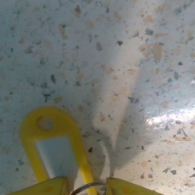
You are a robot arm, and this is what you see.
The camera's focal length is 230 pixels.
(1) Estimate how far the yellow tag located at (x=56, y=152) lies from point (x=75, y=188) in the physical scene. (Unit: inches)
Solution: 0.7 in
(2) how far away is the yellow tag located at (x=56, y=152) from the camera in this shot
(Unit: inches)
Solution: 3.4 in
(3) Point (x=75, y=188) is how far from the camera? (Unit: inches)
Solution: 3.6 in
